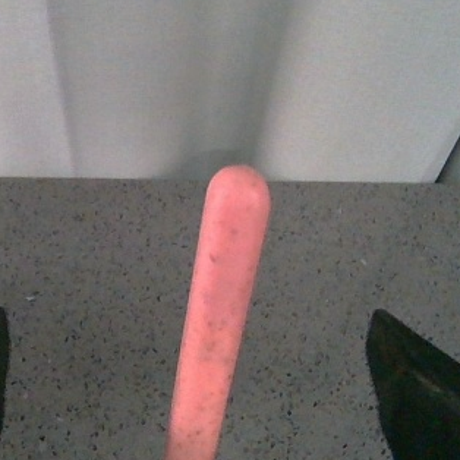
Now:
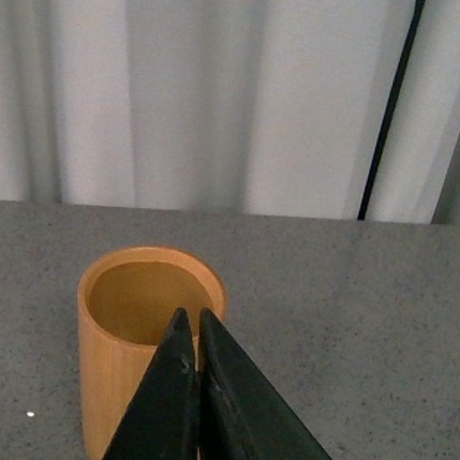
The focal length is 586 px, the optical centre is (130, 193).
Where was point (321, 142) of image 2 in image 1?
[417, 72]
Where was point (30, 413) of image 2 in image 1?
out of view
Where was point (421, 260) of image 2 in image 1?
out of view
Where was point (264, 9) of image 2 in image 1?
out of view
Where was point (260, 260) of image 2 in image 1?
[298, 290]
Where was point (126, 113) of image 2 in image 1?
[42, 29]
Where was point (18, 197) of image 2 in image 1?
out of view
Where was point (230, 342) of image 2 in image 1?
on the gripper
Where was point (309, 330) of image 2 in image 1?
hidden
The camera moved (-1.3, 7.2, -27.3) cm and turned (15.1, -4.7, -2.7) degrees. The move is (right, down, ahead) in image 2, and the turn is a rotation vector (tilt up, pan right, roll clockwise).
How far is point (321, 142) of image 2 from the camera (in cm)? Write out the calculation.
Same point in image 1: (417, 72)
Lens distortion: small
With the camera's turn undone = (417, 72) rotated by (-15.1, 4.7, 2.7) degrees = (476, 241)
Shift in x = 476 − 321 = 155 px
Pixels from centre = 476 − 130 = 346 px
Depth = (focal length × move right − pixels from centre × move ahead) / shift = (586 × (-1.3) − 346 × (-27.3)) / 155 = (-761.8 − (-9445.8)) / 155 = 8684 / 155 = 56.0 cm
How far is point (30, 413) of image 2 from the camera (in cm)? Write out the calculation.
Same point in image 1: out of view, so can't triangulate
Estimated depth ≈ 40.4 cm
